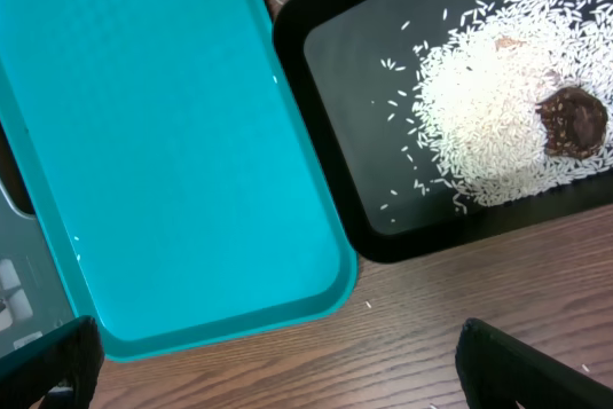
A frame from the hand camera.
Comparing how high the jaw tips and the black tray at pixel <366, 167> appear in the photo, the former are lower.
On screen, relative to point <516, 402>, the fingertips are higher.
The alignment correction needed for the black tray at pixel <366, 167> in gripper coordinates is 6.5 cm right and 2.2 cm down.
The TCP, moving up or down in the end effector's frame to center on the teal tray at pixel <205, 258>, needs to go 11.7 cm down.
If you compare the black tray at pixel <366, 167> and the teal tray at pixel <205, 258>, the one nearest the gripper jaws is the black tray.
